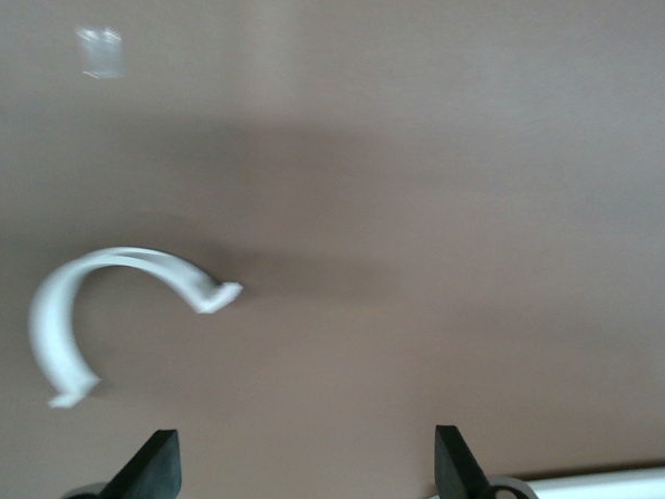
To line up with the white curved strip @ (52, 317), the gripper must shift left.
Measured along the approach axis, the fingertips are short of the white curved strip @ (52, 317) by 20 cm.
